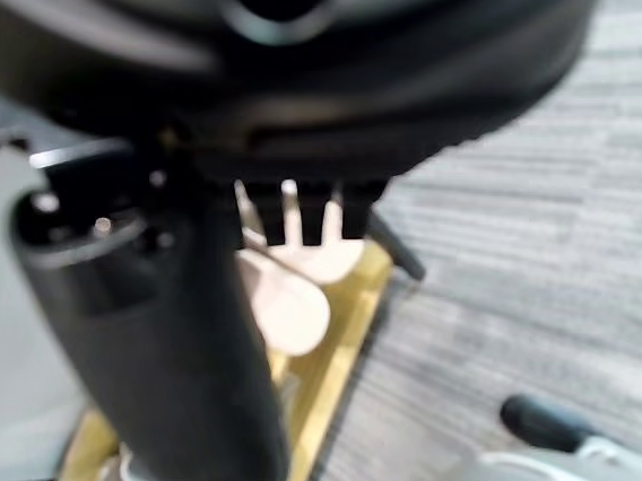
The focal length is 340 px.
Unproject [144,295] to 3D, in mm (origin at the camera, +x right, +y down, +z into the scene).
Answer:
(-35, 11, 65)

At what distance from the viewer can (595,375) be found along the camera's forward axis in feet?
1.557

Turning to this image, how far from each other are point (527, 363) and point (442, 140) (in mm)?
580

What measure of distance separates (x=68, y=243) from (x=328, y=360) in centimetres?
56.5

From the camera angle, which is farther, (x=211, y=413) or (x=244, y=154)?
(x=211, y=413)

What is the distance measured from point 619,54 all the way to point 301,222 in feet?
2.543

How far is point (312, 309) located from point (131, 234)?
1.126 ft

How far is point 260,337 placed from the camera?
3.74 inches

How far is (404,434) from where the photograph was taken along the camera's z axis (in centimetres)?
57.5

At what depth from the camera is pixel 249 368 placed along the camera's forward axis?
0.087 metres

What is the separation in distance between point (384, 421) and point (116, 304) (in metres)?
0.636

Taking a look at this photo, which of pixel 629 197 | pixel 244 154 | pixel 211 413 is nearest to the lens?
pixel 244 154

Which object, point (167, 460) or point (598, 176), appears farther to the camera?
point (598, 176)

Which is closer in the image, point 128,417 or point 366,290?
point 128,417

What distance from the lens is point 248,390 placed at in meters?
0.087

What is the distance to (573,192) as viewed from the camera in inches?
22.28

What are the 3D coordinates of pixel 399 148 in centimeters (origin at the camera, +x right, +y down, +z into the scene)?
(1.4, -1.7, 6.3)

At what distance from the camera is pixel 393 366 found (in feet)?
2.048

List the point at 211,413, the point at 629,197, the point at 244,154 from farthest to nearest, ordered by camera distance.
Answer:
1. the point at 629,197
2. the point at 211,413
3. the point at 244,154

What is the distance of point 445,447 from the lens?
53.6 centimetres

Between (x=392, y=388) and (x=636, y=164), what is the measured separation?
523mm

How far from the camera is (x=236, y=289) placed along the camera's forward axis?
0.274 feet

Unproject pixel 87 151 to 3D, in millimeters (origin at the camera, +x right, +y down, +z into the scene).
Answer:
(-40, -15, 59)
